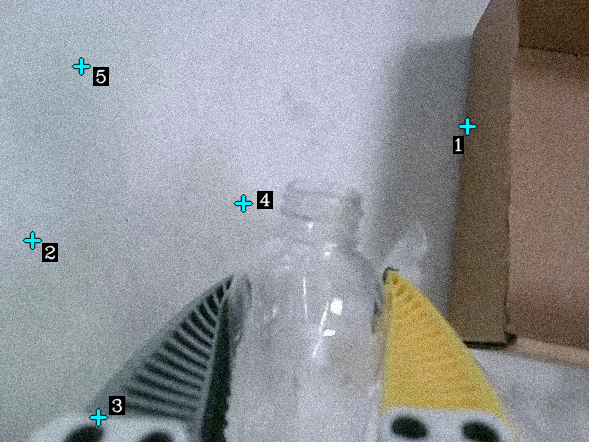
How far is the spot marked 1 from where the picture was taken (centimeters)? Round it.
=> ~22 centimetres
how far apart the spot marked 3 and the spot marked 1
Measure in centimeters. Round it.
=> ~21 centimetres
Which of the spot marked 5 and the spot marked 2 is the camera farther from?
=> the spot marked 5
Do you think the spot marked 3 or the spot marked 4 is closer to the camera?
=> the spot marked 3
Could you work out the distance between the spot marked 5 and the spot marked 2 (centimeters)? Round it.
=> ~11 centimetres
